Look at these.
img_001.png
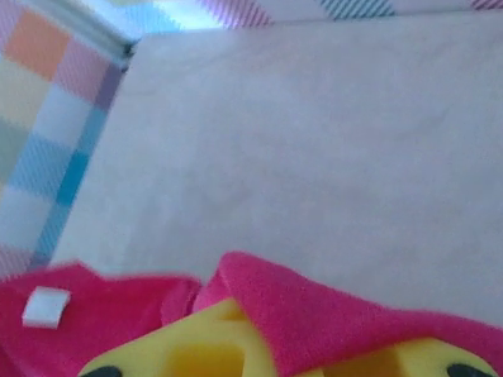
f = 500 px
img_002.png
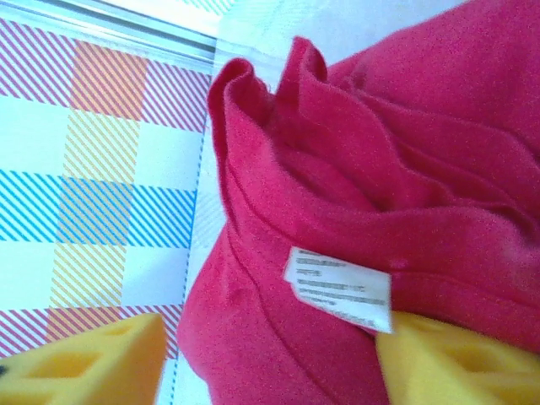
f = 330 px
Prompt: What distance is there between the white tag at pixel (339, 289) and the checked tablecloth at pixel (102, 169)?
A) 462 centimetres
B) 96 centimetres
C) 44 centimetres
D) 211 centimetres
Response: C

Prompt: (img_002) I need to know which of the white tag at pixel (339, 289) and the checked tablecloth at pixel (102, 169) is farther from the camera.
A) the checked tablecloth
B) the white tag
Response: A

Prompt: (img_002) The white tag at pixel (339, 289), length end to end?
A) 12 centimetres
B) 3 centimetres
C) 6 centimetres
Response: B

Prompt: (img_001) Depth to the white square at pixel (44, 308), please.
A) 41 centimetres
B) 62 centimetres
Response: A

